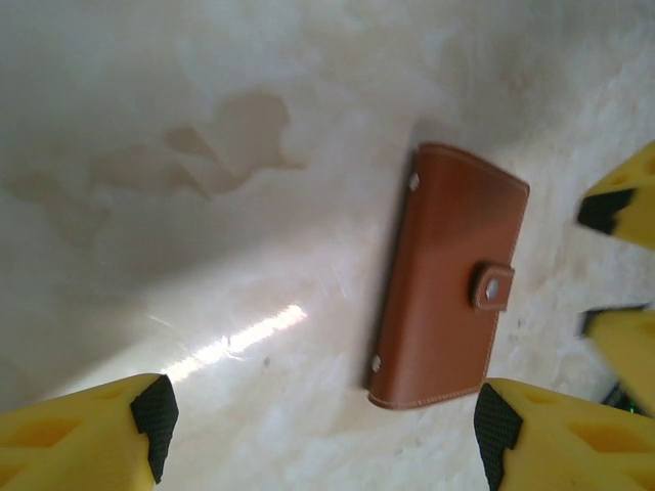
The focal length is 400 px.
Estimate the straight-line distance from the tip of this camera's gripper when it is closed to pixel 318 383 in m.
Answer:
0.060

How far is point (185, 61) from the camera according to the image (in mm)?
105

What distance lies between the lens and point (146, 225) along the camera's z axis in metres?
0.106

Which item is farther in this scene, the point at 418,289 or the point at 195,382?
the point at 418,289

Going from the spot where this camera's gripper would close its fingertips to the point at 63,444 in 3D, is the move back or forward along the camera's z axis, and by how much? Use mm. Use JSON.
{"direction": "back", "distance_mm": 33}

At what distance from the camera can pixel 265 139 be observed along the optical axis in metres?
0.123

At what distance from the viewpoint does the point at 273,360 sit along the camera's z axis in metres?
0.138

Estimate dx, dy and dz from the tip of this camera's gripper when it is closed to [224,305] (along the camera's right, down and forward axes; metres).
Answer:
(-0.030, -0.017, 0.029)

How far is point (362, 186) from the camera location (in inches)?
5.90

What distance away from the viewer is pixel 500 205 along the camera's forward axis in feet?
0.596

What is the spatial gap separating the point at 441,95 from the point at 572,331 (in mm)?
233

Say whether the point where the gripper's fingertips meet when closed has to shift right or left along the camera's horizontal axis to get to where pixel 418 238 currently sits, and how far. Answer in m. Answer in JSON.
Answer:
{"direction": "right", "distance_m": 0.037}

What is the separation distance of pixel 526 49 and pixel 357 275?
153 millimetres

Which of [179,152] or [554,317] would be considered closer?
[179,152]

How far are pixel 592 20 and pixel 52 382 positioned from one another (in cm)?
32.4

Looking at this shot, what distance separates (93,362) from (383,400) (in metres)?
0.104

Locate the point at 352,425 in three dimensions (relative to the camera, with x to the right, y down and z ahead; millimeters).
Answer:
(13, 73, 167)

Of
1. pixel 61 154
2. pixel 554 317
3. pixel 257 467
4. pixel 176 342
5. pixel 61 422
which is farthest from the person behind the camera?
pixel 554 317

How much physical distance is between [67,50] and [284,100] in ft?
0.189

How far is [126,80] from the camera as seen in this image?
0.097 m

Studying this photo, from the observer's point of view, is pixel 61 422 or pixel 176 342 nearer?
pixel 61 422

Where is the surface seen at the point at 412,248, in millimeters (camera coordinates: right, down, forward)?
(36, 0, 156)

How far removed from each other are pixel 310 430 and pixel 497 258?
113 mm

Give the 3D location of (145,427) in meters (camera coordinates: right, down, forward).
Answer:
(-0.035, 0.036, 0.081)

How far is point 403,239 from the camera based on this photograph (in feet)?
0.522

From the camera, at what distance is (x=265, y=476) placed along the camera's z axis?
0.143 metres

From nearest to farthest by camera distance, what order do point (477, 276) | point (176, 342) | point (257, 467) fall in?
point (176, 342) < point (257, 467) < point (477, 276)
